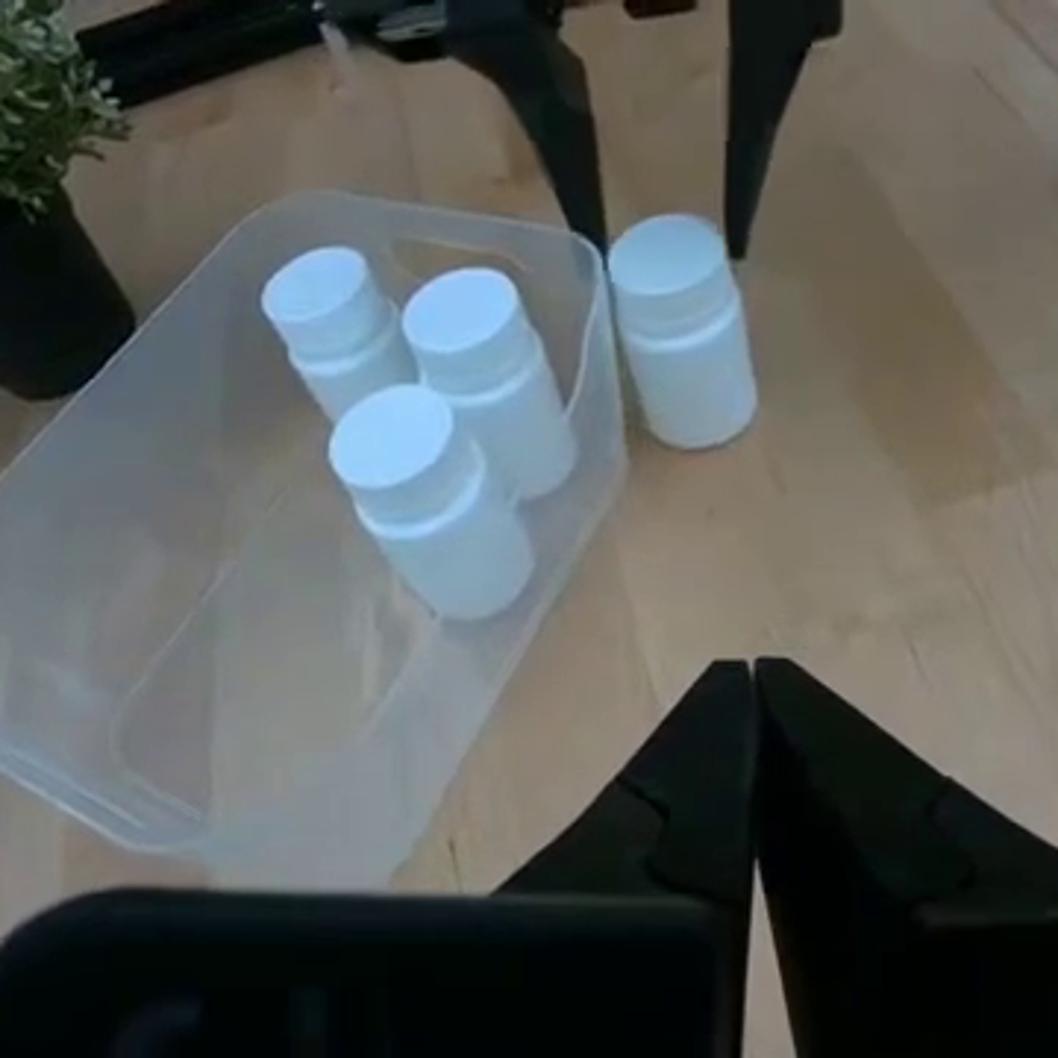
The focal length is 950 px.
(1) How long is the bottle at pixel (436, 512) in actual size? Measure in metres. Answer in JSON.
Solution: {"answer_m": 0.075}
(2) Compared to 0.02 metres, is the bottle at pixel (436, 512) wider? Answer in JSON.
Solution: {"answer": true}
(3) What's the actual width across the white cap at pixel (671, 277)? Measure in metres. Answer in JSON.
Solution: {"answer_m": 0.035}
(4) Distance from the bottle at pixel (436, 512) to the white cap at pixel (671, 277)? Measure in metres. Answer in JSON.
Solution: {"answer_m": 0.099}
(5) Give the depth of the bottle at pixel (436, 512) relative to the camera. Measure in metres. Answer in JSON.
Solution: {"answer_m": 0.257}
